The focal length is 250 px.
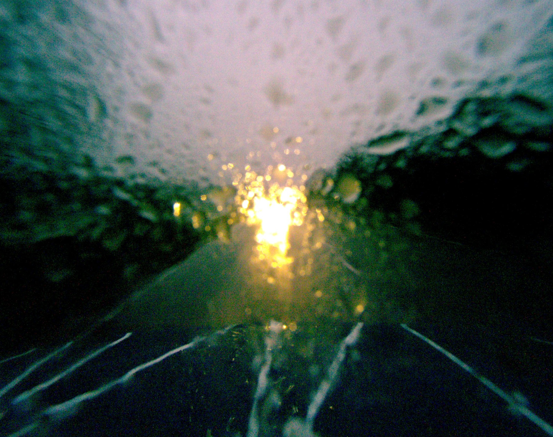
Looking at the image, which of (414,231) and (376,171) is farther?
(376,171)

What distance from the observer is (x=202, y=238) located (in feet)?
34.2

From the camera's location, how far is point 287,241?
9.24 meters

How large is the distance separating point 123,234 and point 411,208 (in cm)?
1984

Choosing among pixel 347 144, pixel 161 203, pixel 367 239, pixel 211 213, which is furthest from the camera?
pixel 211 213

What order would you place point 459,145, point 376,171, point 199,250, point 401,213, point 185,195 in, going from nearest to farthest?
point 199,250 → point 459,145 → point 401,213 → point 185,195 → point 376,171

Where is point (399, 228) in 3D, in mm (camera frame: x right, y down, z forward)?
(5868, 463, 11806)

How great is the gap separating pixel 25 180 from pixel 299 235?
12334 millimetres

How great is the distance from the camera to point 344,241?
9.17 meters

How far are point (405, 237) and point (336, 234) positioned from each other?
264cm

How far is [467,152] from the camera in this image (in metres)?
13.3

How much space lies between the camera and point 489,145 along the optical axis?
472 inches

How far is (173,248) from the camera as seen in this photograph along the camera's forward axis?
28.5 feet

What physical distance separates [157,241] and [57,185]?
551 centimetres

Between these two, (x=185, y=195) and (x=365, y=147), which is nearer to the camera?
(x=185, y=195)

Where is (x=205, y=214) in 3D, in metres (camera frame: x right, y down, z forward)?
(-19.01, -1.20, 66.34)

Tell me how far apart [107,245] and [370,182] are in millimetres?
27006

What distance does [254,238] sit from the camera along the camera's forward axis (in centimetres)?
1020

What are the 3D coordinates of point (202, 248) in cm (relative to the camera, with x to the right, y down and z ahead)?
(-258, 103, 875)

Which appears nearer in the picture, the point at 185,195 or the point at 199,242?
the point at 199,242

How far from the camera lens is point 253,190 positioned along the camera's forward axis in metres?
56.9

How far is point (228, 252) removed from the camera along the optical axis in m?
7.71

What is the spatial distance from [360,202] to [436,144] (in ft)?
44.7
